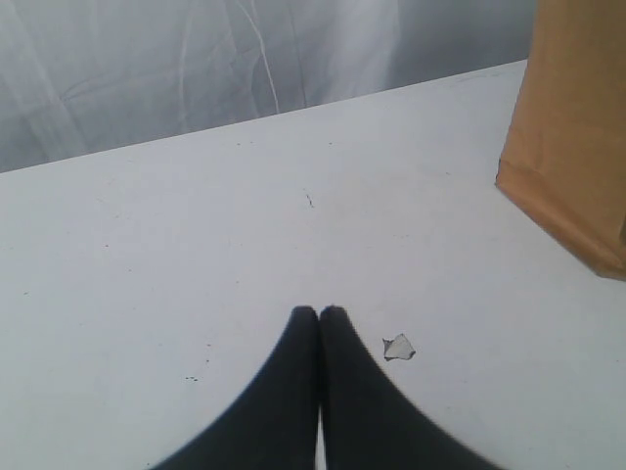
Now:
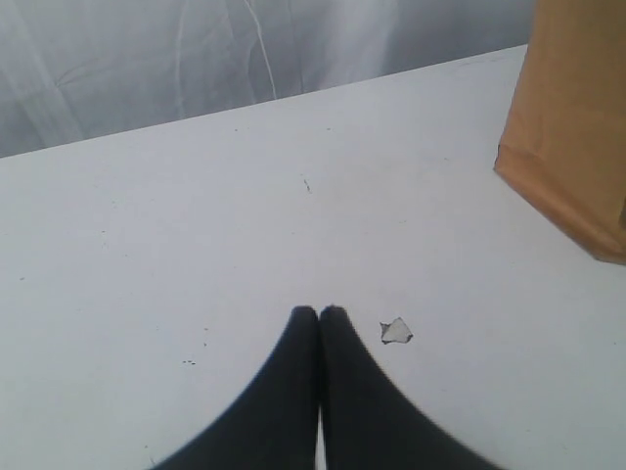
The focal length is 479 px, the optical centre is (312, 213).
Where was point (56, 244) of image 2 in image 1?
[59, 258]
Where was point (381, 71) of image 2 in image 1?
[384, 86]
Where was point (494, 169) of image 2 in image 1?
[495, 185]
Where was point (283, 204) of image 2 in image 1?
[285, 218]
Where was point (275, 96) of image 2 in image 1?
[278, 110]
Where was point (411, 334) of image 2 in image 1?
[413, 350]
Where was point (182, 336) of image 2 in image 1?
[183, 351]
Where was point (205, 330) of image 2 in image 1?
[207, 345]
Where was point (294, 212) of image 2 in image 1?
[296, 227]
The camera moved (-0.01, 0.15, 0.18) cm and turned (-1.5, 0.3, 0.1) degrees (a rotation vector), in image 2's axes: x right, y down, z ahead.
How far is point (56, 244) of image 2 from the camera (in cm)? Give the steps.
In image 1: (59, 258)
Lens distortion: small
Without the rotation = (59, 258) rotated by (1.5, -0.3, -0.1) degrees = (56, 246)
Disparity in y = 246 − 244 = 2 px, too small to triangulate
Estimated depth ≈ 47.4 cm
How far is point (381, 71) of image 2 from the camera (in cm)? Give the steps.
In image 1: (384, 86)
Lens distortion: small
Without the rotation = (384, 86) rotated by (1.5, -0.3, -0.1) degrees = (382, 72)
Disparity in x = 382 − 381 = 1 px, too small to triangulate
Estimated depth ≈ 80.1 cm
